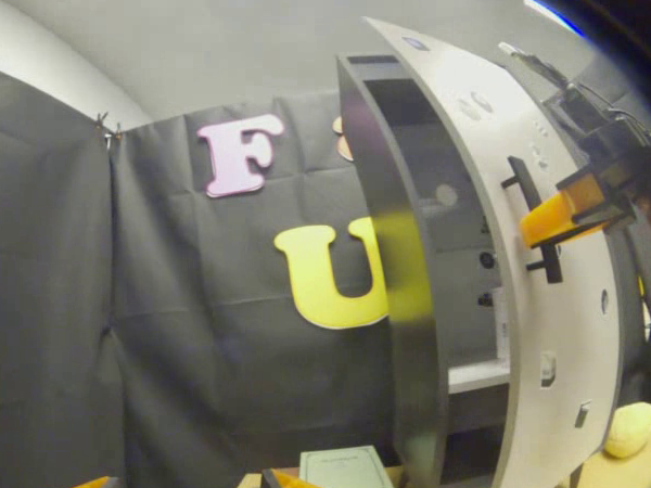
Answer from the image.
| more remote of point [257, 101] and point [58, 362] | point [257, 101] |
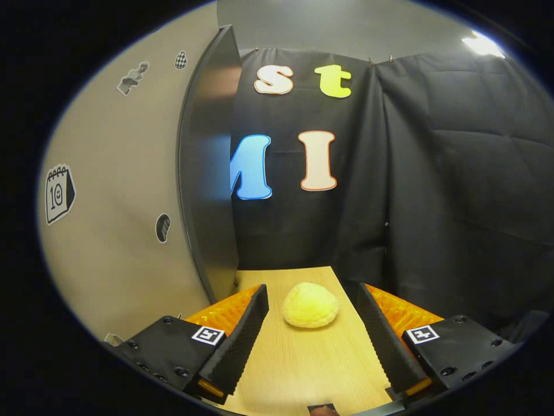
| more remote of point [420, 287] and point [340, 111] | point [340, 111] |
